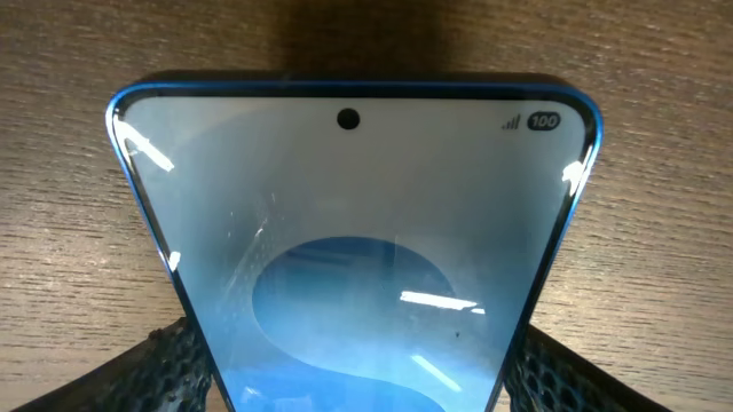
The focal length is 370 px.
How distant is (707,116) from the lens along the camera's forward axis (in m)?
0.088

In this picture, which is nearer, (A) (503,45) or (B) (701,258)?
(A) (503,45)

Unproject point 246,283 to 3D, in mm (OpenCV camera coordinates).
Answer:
(-25, 16, 76)

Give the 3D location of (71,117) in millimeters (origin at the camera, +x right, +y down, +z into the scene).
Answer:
(-71, -21, 88)

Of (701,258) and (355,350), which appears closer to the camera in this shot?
(355,350)

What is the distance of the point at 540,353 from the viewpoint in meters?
0.082

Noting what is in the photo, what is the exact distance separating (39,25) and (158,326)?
8.6 cm

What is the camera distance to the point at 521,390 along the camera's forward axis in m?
0.090

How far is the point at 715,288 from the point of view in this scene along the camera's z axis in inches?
4.36

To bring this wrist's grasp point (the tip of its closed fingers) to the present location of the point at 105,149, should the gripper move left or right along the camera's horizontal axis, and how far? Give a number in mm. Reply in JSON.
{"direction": "left", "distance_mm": 64}

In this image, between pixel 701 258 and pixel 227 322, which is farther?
pixel 701 258

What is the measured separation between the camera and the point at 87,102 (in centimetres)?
8.6

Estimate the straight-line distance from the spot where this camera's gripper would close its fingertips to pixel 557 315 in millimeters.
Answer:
63

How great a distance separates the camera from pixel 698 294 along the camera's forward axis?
11.2 centimetres

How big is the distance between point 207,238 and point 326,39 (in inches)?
1.92

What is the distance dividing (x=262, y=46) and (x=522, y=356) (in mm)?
94

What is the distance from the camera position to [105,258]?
4.15 inches

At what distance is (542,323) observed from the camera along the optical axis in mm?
116

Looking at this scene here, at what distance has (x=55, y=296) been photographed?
0.365 ft

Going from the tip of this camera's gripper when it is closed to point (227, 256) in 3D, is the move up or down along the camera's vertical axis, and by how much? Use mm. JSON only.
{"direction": "up", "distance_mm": 24}

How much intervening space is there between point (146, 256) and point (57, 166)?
31mm

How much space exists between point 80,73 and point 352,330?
0.277 ft

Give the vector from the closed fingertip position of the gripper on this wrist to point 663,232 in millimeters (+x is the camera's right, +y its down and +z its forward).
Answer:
(83, -26, 7)

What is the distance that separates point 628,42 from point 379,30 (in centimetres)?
5.5

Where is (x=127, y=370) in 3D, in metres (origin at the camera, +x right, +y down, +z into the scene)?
(-0.041, 0.028, 0.063)
